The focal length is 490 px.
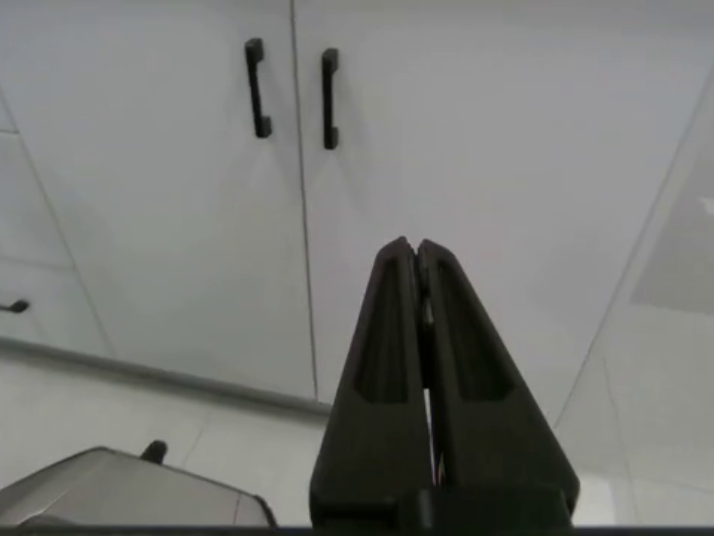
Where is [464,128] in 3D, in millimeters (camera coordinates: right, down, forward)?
(109, -140, 485)

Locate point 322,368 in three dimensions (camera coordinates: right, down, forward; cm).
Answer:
(-5.6, 16.2, 78.0)

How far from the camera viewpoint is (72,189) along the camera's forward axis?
68.9 centimetres

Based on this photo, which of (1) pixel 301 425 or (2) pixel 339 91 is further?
(1) pixel 301 425

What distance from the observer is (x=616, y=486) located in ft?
2.58

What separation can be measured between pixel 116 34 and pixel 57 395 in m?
0.74

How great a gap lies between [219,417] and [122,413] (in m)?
0.19

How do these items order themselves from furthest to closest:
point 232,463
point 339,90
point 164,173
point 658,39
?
point 232,463 > point 164,173 > point 339,90 > point 658,39

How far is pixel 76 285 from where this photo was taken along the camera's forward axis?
820 millimetres

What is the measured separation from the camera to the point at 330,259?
25.17 inches

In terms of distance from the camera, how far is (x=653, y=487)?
782 mm

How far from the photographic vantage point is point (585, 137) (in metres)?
0.46

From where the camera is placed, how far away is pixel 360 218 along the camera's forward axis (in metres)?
0.59

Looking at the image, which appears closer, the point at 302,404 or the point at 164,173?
the point at 164,173

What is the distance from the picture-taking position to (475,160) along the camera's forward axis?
0.50 meters

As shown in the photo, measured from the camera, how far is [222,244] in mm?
675

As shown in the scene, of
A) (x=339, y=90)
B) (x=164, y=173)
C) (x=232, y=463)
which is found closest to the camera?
(x=339, y=90)

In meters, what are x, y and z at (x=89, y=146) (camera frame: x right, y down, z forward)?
(-0.341, -0.155, 0.634)

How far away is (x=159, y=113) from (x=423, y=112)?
31.1cm

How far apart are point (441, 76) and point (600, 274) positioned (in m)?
0.29

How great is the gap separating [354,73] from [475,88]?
0.394ft

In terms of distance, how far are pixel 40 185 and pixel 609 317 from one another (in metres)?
0.79

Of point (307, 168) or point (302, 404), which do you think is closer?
point (307, 168)
